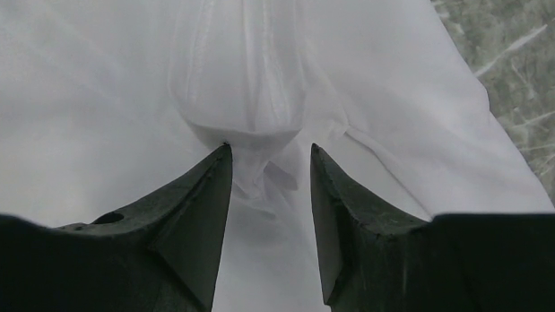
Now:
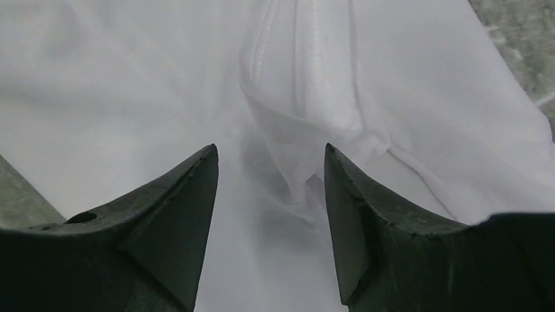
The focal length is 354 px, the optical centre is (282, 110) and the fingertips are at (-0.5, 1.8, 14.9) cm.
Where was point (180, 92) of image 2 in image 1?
[114, 86]
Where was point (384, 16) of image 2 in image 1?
out of view
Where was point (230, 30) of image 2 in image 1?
[167, 13]
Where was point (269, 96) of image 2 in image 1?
[216, 85]
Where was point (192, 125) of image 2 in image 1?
[132, 122]
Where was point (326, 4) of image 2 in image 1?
out of view
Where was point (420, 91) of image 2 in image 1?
[374, 70]
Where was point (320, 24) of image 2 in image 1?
[269, 3]
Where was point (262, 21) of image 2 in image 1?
[202, 3]
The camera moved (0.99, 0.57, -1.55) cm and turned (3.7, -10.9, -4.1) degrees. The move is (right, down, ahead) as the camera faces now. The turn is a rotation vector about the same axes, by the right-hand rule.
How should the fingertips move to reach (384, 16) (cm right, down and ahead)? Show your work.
Match in image 1: out of view, so can't triangulate
Depth ≈ 18.8 cm
Right of the camera = (x - centre x) * depth / focal length = (384 - 282) * 18.8 / 354 = 5.4 cm
Down from the camera = (y - centre y) * depth / focal length = (16 - 110) * 18.8 / 354 = -5.0 cm
Offset = (right, down, depth) - fingertips = (5.4, -5.0, 18.8) - (-0.5, 1.8, 14.9) = (5.9, -6.8, 3.9) cm
Would closing now pinch that exact spot? no
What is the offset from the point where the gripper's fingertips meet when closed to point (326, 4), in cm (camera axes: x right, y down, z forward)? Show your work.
Match in image 1: out of view, so can't triangulate
Depth ≈ 18.4 cm
Right of the camera = (x - centre x) * depth / focal length = (326 - 282) * 18.4 / 354 = 2.3 cm
Down from the camera = (y - centre y) * depth / focal length = (4 - 110) * 18.4 / 354 = -5.5 cm
Offset = (right, down, depth) - fingertips = (2.3, -5.5, 18.4) - (-0.5, 1.8, 14.9) = (2.8, -7.3, 3.5) cm
Would closing now pinch that exact spot? no
